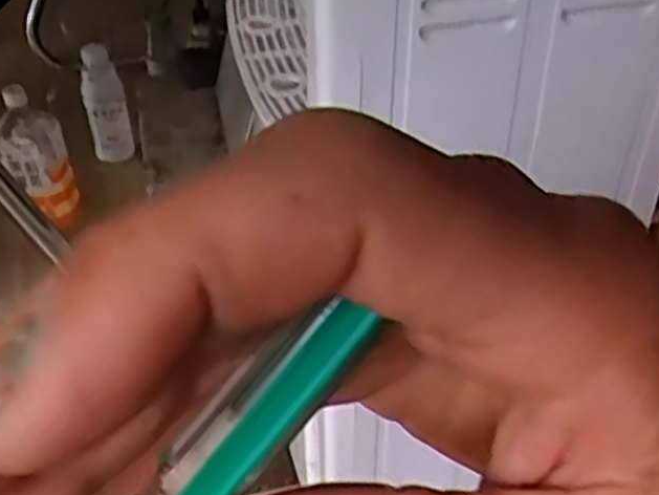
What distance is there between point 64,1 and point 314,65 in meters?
1.395

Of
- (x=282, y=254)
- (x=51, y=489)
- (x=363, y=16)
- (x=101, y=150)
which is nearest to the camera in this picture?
(x=282, y=254)

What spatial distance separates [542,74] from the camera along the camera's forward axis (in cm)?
45.3

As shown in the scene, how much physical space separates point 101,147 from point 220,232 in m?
1.182

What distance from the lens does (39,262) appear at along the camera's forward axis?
1.001 meters

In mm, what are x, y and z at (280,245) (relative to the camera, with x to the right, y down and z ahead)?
(-5, 0, 79)

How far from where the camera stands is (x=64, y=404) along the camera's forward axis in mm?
72

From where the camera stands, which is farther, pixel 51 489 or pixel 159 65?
pixel 159 65

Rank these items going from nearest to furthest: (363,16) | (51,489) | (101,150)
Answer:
1. (51,489)
2. (363,16)
3. (101,150)

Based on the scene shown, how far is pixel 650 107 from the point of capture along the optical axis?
447 millimetres

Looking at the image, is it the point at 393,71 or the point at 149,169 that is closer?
the point at 393,71

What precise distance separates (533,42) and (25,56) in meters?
1.161

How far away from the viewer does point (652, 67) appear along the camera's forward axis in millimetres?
432

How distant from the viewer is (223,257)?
77mm

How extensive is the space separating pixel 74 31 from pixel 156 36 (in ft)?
1.630

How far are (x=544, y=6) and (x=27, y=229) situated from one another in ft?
2.447

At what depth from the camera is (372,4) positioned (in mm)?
408

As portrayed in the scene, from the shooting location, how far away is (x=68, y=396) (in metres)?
0.072

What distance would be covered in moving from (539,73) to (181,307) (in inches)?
16.25

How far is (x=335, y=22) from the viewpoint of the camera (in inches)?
16.20

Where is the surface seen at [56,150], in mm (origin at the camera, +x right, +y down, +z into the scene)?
(-367, -130, 1054)

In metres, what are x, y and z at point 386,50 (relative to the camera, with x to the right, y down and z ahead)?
(0.030, -0.106, 0.426)
